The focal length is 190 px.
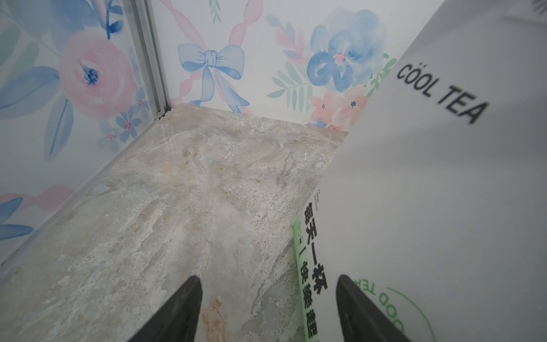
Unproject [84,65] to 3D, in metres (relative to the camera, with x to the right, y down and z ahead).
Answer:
(-0.269, -0.148, 0.278)

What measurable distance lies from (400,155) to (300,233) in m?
0.128

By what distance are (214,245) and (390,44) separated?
1.520 feet

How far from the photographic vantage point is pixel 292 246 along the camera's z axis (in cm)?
23.3

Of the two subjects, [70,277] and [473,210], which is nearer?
[473,210]

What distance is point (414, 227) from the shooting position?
9.4cm

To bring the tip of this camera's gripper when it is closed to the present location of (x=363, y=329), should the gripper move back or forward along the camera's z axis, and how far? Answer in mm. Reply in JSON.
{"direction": "back", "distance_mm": 27}

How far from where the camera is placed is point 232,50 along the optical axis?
39.7 centimetres

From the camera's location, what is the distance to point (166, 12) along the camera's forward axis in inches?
14.31

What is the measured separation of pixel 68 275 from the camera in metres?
0.182

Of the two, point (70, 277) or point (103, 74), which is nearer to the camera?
point (70, 277)

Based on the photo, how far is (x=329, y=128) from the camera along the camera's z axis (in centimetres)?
48.7

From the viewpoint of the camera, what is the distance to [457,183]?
8.1 cm

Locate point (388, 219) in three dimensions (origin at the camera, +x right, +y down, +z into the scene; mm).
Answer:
(67, 24, 108)

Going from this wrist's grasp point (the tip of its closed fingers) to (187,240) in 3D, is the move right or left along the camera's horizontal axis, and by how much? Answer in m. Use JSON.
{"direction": "left", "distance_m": 0.094}

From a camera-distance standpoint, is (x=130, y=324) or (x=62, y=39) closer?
(x=130, y=324)

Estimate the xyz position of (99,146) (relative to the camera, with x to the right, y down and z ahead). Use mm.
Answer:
(-286, -44, 322)

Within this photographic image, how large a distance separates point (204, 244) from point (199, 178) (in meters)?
0.106

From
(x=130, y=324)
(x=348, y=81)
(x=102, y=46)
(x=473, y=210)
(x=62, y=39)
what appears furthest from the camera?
(x=348, y=81)

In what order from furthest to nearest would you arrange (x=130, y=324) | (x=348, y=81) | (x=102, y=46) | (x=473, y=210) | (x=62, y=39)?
(x=348, y=81)
(x=102, y=46)
(x=62, y=39)
(x=130, y=324)
(x=473, y=210)

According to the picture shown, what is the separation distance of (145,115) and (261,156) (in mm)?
286

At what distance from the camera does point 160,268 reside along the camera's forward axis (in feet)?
0.645

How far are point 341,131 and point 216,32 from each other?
339 millimetres

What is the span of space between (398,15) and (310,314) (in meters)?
0.470

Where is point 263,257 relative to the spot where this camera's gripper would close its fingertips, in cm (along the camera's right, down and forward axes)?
(-0.7, 3.9, 12.3)

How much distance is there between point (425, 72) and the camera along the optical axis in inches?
4.21

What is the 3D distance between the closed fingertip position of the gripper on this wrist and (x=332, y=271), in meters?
0.069
